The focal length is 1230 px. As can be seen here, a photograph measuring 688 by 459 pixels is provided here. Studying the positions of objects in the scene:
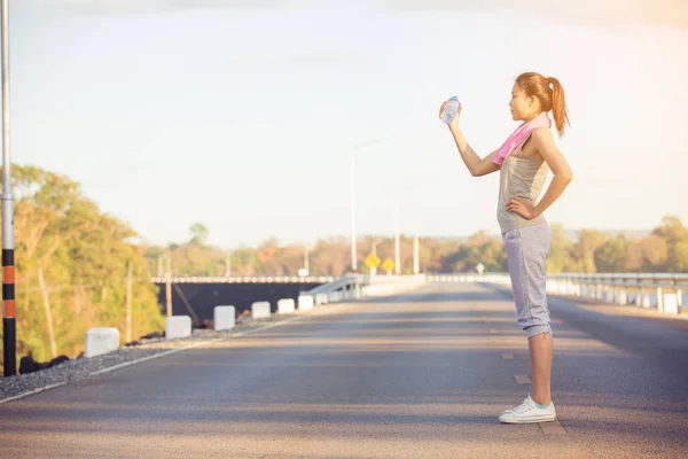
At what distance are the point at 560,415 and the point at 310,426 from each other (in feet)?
5.68

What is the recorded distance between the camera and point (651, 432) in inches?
302

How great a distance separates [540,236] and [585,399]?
2504mm

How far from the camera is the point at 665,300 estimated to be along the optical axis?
30.9 meters

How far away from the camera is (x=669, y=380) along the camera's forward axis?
36.3 feet

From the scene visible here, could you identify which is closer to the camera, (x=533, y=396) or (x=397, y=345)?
(x=533, y=396)

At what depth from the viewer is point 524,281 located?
7465mm

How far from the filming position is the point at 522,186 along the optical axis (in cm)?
746

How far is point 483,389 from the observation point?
34.2ft

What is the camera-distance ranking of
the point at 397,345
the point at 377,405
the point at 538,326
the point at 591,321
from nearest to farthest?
the point at 538,326
the point at 377,405
the point at 397,345
the point at 591,321

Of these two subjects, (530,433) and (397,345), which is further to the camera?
(397,345)

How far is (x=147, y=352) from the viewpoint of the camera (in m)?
17.7

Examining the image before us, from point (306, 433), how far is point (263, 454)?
88 centimetres

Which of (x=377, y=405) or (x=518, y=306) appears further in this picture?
(x=377, y=405)

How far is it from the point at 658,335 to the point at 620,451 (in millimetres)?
12544

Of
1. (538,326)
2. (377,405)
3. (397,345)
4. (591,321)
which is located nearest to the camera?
(538,326)

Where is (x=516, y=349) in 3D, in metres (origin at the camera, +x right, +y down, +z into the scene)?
(2.21, 1.53, 15.77)

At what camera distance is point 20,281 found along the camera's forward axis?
76188 mm

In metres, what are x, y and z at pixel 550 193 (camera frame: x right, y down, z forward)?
(1.24, -0.22, 7.35)

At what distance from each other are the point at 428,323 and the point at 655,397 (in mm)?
15013

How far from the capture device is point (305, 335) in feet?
69.4

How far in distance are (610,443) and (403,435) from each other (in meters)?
1.31

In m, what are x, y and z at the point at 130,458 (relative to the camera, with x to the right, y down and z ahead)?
(-1.24, 1.32, 7.13)
